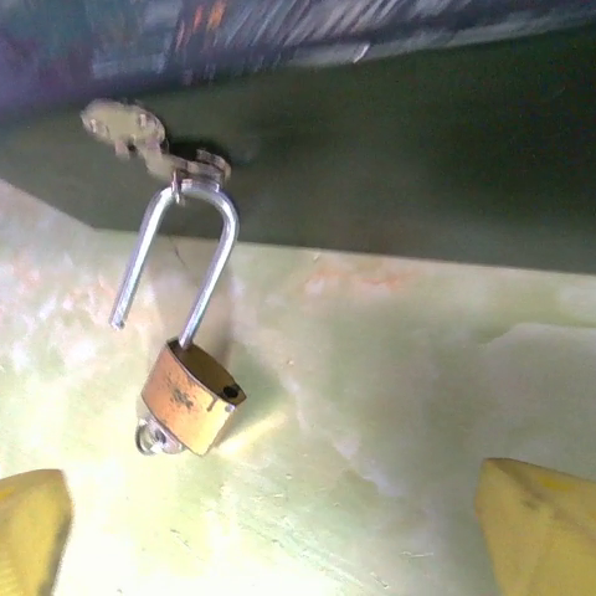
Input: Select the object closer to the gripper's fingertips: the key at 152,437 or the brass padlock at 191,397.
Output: the brass padlock
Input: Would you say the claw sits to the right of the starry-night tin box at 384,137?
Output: no
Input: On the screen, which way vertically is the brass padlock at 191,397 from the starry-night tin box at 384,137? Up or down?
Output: down
